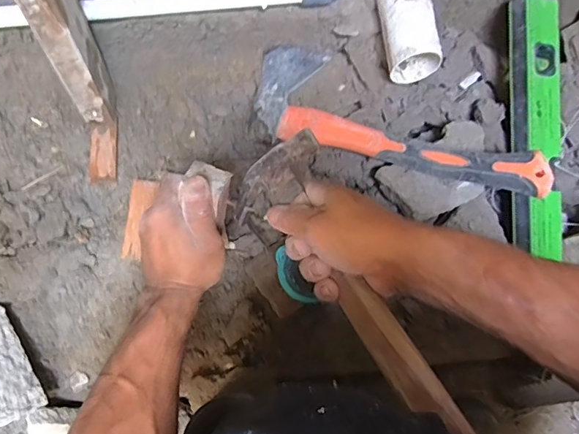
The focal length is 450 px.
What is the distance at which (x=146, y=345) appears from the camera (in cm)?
34.7

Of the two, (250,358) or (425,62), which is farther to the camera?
(425,62)

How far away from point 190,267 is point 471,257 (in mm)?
231

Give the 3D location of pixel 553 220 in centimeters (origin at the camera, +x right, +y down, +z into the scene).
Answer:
(33.1, 1.0, 62.5)

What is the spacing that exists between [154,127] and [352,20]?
11.94 inches

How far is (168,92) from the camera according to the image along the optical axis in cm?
66.4

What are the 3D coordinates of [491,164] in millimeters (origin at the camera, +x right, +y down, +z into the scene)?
(232, -57, 575)

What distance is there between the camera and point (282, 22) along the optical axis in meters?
0.637

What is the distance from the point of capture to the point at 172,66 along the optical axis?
65.4cm

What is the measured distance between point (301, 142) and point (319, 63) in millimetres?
256

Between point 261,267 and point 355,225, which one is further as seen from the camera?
point 261,267

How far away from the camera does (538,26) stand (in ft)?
2.151

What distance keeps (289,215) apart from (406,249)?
103 millimetres

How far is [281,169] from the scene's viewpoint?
16.90 inches

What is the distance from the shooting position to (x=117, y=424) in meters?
0.286

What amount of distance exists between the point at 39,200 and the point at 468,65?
62.6 centimetres

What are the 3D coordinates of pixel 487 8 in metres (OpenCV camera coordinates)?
(0.260, -0.275, 0.691)

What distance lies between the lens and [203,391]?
531mm

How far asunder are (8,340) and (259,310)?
315 mm

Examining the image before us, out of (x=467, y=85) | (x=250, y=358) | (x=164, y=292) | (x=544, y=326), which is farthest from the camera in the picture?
(x=467, y=85)

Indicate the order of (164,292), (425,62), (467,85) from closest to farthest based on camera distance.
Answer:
(164,292) < (425,62) < (467,85)

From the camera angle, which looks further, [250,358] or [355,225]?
[250,358]

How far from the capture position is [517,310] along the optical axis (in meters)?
0.322
